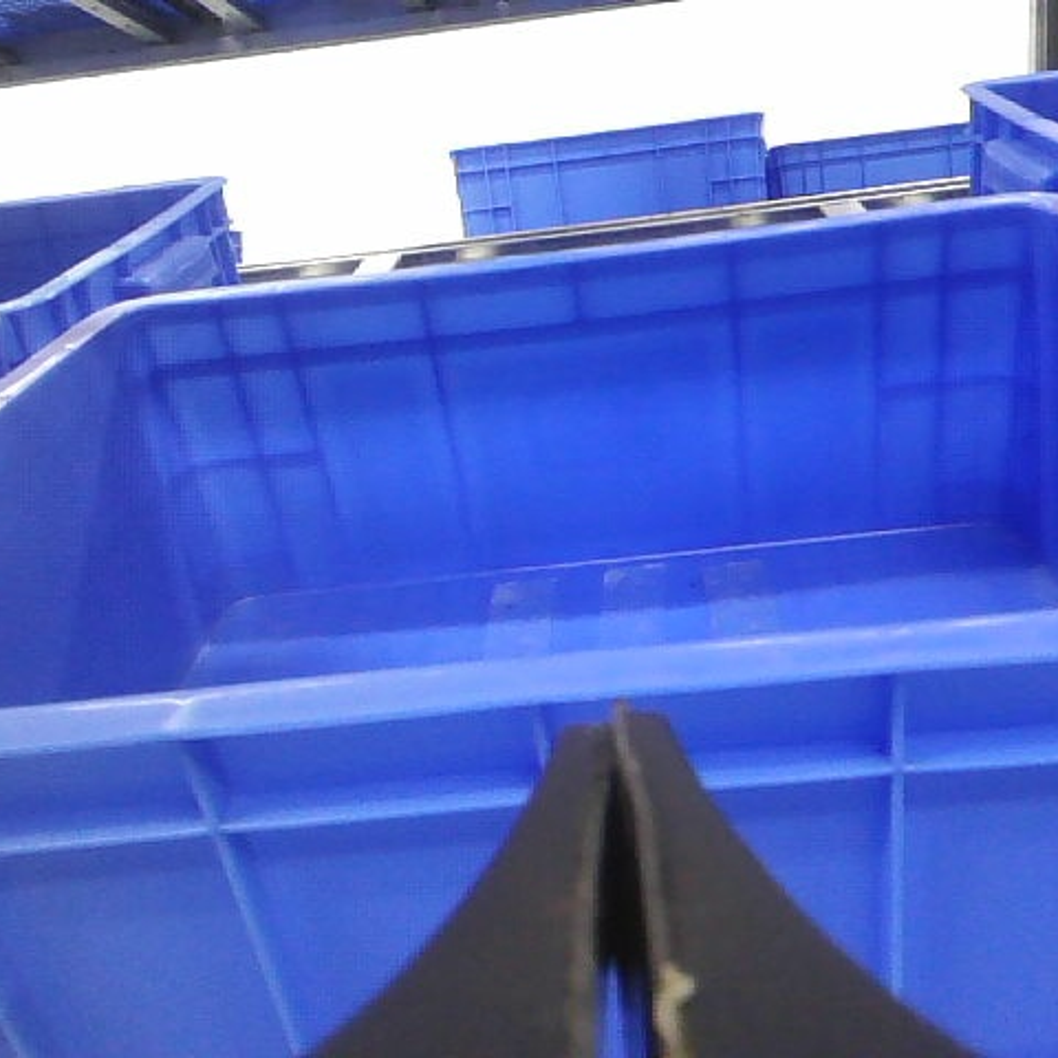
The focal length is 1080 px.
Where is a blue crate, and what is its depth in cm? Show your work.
Pixel: (704, 164)
Edges: (459, 194), (765, 155)
Apparent span = sqrt((765 - 459)**2 + (194 - 155)**2) = 308 px
Physical span ~ 42.9 cm
Depth = focal length * physical span / apparent span = 1080 * 42.9 / 308 = 150.4 cm
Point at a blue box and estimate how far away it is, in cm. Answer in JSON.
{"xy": [935, 153], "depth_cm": 186.1}
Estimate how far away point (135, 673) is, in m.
0.463
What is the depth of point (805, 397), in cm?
51.1
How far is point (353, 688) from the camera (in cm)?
21.4
